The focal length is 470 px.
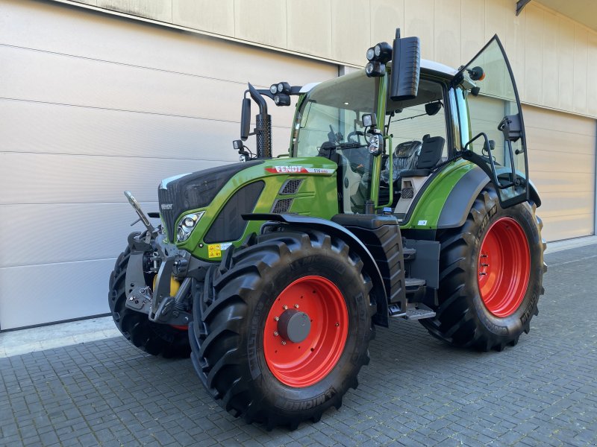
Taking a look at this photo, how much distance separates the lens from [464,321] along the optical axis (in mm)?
3855

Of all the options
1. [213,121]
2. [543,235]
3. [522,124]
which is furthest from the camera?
[543,235]

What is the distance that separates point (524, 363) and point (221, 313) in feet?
8.87

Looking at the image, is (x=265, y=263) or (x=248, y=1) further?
(x=248, y=1)

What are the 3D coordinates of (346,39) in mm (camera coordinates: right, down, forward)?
(764, -2931, 7477)

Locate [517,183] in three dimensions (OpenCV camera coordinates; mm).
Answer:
(1865, -340, 4012)

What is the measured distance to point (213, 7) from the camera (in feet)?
19.6

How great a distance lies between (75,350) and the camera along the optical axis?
14.9 ft

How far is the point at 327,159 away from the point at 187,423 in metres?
2.21

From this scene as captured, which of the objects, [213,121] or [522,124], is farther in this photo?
[213,121]

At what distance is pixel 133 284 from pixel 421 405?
222 centimetres

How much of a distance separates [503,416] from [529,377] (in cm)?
76

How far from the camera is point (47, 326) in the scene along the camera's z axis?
5.17 m

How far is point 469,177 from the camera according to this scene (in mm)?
4168

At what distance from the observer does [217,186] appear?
3314mm

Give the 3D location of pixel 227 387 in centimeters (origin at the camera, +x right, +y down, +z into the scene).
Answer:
(-39, 90, 259)

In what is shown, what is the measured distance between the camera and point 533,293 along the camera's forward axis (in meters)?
4.44

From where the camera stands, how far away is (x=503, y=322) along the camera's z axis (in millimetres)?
4160

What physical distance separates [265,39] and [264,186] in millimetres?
3844

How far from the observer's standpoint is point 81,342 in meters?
4.80

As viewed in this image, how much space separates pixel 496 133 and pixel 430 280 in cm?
150

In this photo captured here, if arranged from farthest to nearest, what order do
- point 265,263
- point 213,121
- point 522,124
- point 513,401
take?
point 213,121 > point 522,124 > point 513,401 > point 265,263
